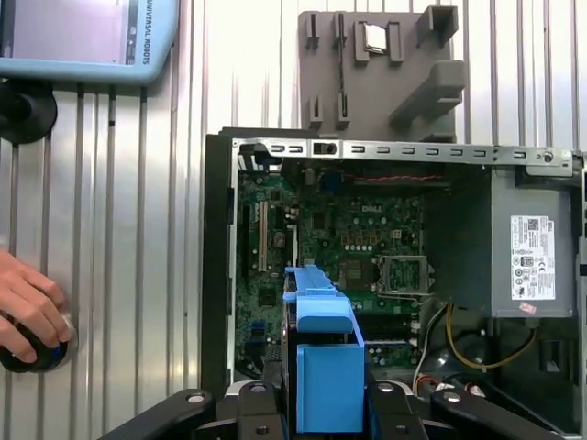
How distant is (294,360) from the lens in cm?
11.7

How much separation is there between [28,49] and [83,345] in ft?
1.22

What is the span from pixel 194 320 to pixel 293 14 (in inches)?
16.96

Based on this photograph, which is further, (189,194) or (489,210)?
(189,194)

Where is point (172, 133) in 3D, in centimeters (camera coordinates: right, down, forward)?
(-15.6, -12.0, 47.8)

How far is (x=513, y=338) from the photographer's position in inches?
17.39

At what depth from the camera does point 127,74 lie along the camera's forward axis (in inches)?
17.27

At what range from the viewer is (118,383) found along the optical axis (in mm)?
459

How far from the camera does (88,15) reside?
0.45 meters

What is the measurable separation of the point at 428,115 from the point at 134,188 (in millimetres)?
402

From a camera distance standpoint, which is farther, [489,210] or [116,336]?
[116,336]

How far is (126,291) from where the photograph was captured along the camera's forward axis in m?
0.47

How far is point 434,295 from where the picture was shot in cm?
44.4

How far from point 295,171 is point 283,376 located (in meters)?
0.33

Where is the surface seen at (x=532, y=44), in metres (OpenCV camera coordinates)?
(0.344, -0.257, 0.513)

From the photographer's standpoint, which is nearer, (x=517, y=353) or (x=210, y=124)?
(x=517, y=353)

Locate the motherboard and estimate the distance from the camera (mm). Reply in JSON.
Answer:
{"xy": [348, 238], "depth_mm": 465}

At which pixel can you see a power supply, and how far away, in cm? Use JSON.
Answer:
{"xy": [532, 248], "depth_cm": 33.4}

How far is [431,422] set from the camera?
4.17 inches
